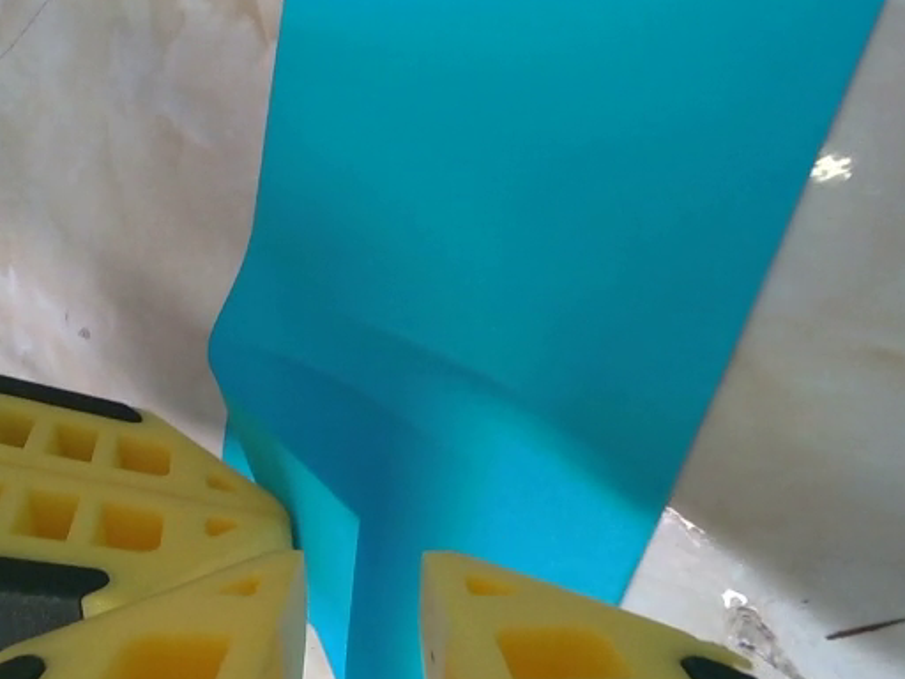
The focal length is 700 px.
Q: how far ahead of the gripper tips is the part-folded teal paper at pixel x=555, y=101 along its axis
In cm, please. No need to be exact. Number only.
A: 4
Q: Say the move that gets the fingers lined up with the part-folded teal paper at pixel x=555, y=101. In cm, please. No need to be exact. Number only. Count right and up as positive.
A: 3, 6
